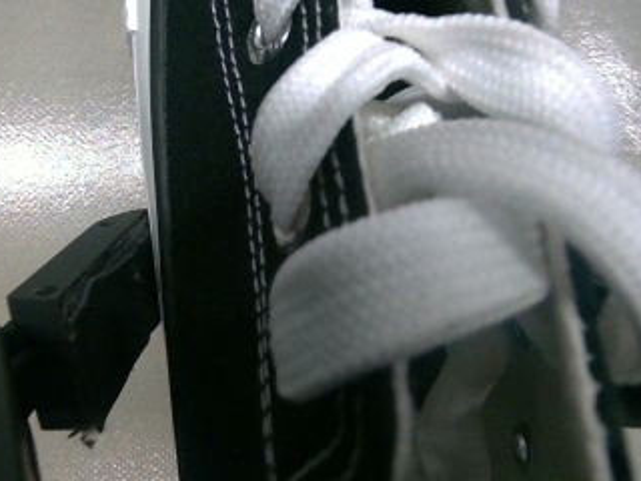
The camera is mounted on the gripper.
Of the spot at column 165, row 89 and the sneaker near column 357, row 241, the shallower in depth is the sneaker near column 357, row 241.
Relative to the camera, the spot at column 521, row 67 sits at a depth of 6.4 cm.
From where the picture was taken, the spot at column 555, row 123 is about 6.3 cm away.
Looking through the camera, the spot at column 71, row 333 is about 6.7 cm away.
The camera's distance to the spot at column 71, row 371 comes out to 6.9 cm.
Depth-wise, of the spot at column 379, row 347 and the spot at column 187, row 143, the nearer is the spot at column 379, row 347.
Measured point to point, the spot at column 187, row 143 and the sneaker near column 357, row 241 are 4.3 cm apart.
